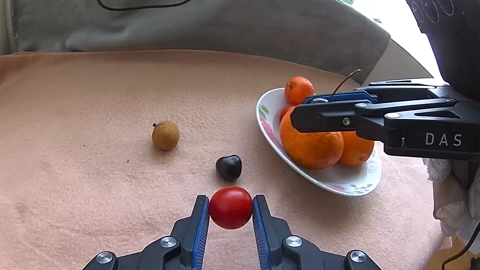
Along the viewing direction, how far away is the peach cloth? A rough figure will do.
Answer: 144 millimetres
Along the viewing direction, how far away is the grey blanket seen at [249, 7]? A rough figure will do.
Answer: 283 millimetres
Along the viewing direction, how far away is the flowered plate? A rough figure will do.
Answer: 213 millimetres
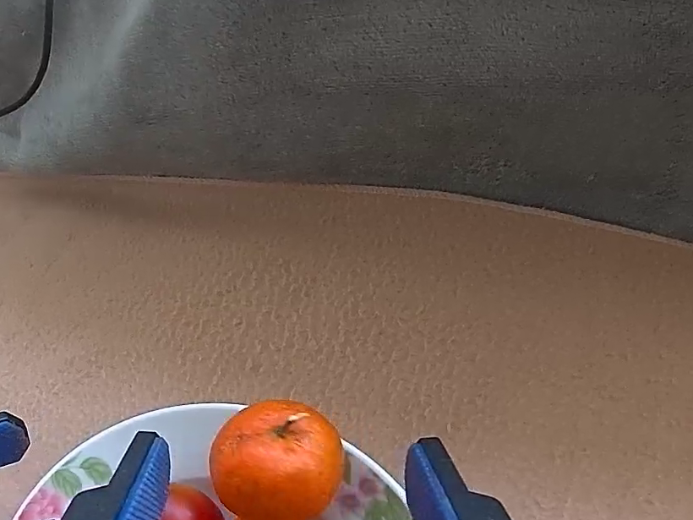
Along the viewing direction, how far away is the small orange seen at [275, 461]? A rough figure will do.
Answer: 142 millimetres
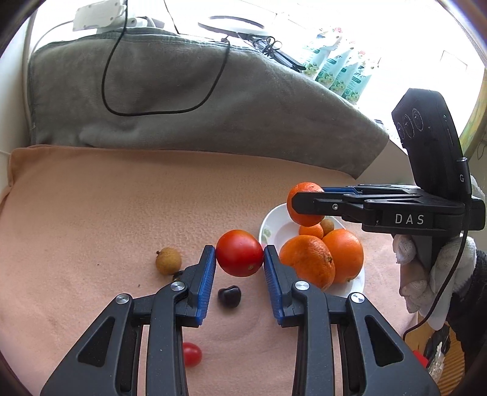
Along the viewing direction, how far away is the peach cloth? A rough figure will do.
Answer: 173 millimetres
